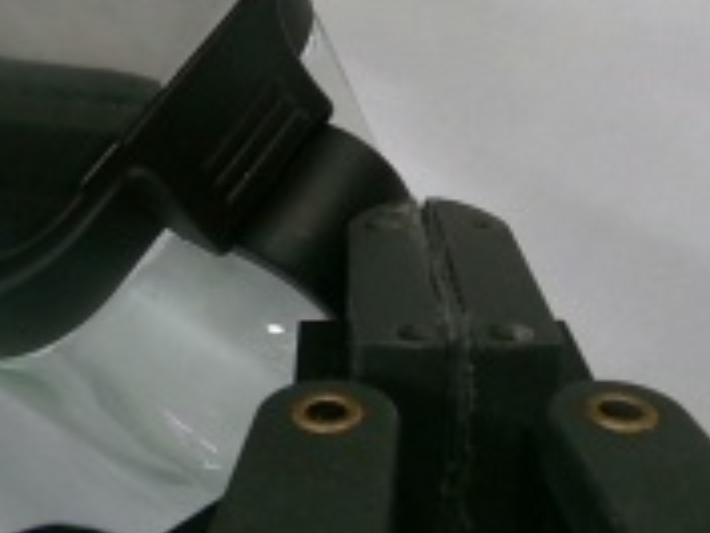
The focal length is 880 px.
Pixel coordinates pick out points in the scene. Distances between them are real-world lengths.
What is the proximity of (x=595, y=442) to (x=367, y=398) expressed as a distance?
0.018m

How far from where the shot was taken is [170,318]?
0.192m

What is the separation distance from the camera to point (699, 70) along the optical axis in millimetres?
183

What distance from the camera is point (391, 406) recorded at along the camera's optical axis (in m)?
0.069

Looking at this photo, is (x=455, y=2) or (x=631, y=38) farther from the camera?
(x=455, y=2)

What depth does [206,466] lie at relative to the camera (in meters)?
0.170

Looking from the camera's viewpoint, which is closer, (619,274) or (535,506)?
(535,506)

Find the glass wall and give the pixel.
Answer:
(146,350)

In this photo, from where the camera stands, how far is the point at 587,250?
169mm

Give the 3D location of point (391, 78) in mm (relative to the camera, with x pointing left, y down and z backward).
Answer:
(-9, -46, -210)

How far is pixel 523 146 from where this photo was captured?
0.614 feet

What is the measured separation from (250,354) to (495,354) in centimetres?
11.2

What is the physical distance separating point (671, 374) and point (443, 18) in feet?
0.356

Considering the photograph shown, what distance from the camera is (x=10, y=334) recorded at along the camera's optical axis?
10.2 cm

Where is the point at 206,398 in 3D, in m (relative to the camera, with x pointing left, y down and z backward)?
(0.030, 0.027, -0.178)

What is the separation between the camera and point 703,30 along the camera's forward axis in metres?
0.188

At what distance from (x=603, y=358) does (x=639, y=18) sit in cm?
8.5

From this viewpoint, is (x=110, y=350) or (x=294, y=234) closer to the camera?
(x=294, y=234)
